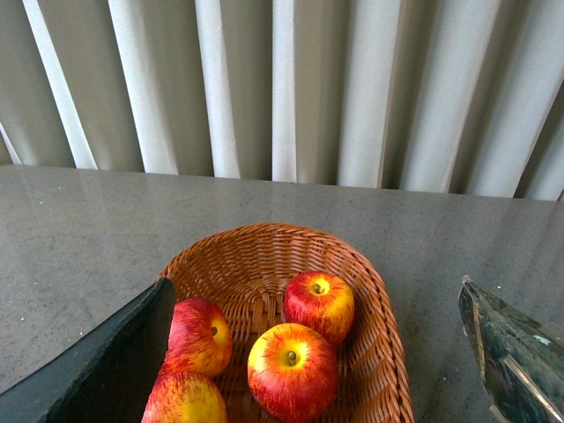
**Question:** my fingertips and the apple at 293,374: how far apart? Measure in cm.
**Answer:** 18.6

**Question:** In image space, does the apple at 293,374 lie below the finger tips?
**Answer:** yes

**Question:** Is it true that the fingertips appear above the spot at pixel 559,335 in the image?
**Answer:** yes

